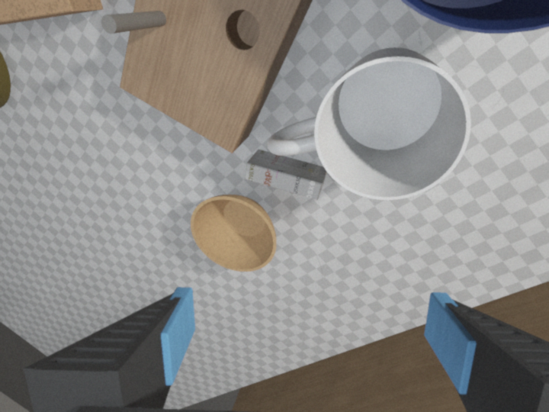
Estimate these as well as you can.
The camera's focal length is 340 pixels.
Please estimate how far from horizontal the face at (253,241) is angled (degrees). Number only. 55
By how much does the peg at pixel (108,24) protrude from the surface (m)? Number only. 0.049
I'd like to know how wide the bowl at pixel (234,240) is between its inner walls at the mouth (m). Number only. 0.075
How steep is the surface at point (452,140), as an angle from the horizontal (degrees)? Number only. 87
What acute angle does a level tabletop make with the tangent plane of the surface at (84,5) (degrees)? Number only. 90
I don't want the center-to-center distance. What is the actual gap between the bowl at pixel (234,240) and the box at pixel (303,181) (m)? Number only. 0.018
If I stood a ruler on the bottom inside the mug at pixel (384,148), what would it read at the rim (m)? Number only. 0.065
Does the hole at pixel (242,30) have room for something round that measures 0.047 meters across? no
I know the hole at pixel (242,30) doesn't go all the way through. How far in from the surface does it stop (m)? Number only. 0.020
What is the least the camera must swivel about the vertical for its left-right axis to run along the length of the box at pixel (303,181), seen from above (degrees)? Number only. 9
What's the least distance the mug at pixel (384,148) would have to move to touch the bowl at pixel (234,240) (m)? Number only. 0.058
